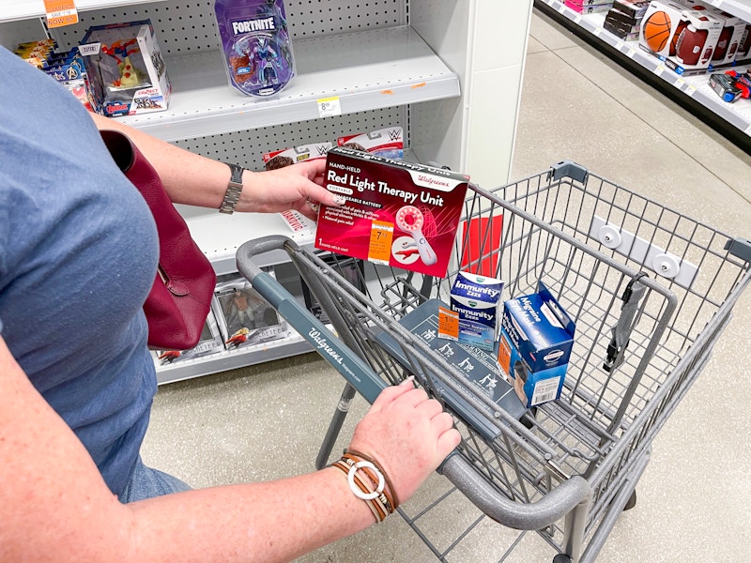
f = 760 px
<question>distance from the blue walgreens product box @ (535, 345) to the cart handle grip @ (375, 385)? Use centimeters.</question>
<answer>20.0 cm.</answer>
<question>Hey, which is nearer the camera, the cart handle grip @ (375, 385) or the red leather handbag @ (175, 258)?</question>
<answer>The cart handle grip.</answer>
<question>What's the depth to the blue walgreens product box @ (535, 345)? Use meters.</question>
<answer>0.888 m.</answer>
